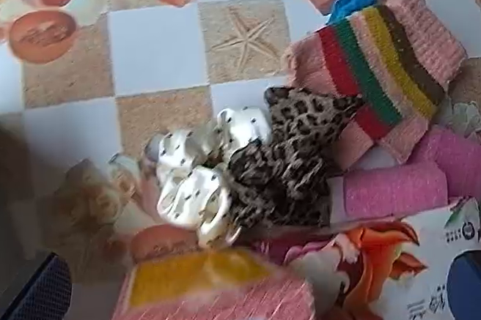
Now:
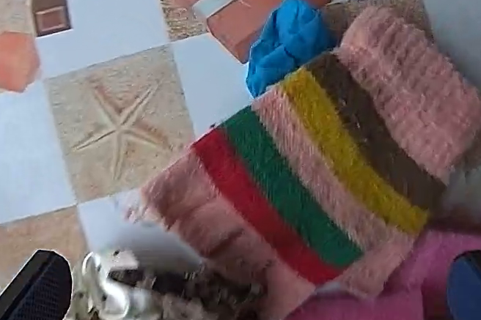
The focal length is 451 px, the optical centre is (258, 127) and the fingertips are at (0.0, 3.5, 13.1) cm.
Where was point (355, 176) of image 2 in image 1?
[396, 70]
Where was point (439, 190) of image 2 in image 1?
[440, 95]
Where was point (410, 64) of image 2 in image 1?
[423, 20]
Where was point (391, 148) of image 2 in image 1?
[415, 61]
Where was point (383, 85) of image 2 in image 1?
[410, 25]
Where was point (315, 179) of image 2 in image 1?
[376, 66]
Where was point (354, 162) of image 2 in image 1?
[396, 62]
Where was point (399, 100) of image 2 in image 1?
[418, 36]
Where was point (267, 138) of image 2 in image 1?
[354, 36]
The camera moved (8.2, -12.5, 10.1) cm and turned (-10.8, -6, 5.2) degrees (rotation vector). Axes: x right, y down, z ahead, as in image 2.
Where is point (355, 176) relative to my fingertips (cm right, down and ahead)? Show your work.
Same point in image 1: (396, 70)
Lens distortion: small
Without the rotation = (396, 70) rotated by (10.8, 6, -5.2) degrees = (447, -40)
Shift in y = -40 - 176 = -216 px
Pixels from centre = -40 - 127 = -167 px
Depth = (focal length * move down - pixels from centre * move ahead) / shift = (451 * (-12.5) - (-167) * 10.1) / (-216) = (-5637.5 - (-1686.7)) / (-216) = -3950.8 / (-216) = 18.3 cm
Right of the camera = (x - centre x) * depth / focal length = (355 - 258) * 18.3 / 451 = 3.9 cm
Down from the camera = (y - centre y) * depth / focal length = (176 - 127) * 18.3 / 451 = 2.0 cm
Offset = (right, down, depth) - fingertips = (3.9, 2.0, 18.3) - (0.0, 3.5, 13.1) = (3.9, -1.5, 5.2) cm
Is that point where the fingertips would close? no
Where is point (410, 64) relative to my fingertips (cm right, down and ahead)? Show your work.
Same point in image 1: (423, 20)
Lens distortion: too large to triangulate
Depth ≈ 18.4 cm
Right of the camera ≈ 6.5 cm
Down from the camera ≈ -2.7 cm
Offset = (right, down, depth) - fingertips = (6.5, -2.7, 18.4) - (0.0, 3.5, 13.1) = (6.5, -6.2, 5.3) cm
Is that point where the fingertips would close? no
